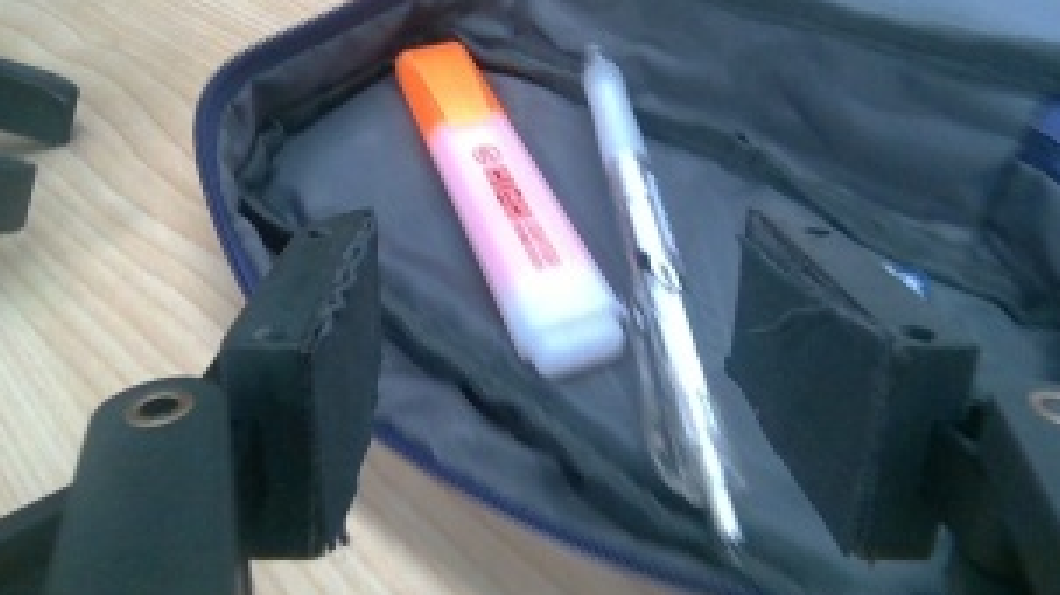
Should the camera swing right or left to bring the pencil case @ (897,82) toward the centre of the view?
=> Right.
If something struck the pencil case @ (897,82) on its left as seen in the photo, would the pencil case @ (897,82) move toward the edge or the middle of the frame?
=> The edge.
